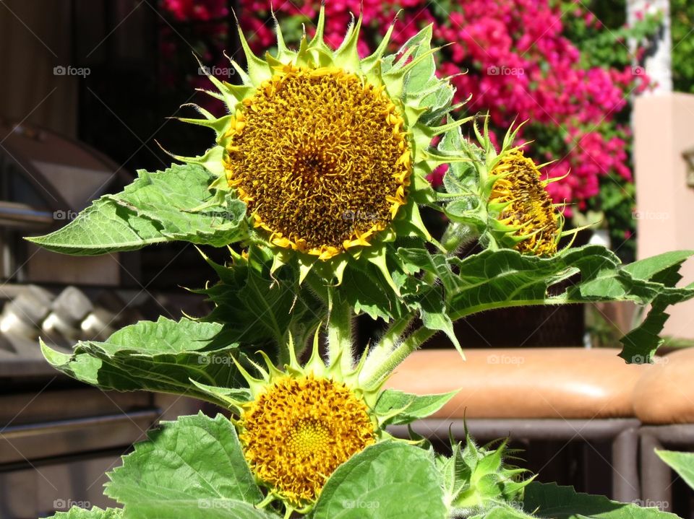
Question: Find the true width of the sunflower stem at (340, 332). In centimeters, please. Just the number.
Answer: 1.5

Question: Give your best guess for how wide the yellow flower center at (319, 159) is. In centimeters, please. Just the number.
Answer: 10.7

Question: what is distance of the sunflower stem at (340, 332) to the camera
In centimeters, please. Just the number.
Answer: 79.0

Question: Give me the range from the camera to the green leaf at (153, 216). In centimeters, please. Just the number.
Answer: 72.3

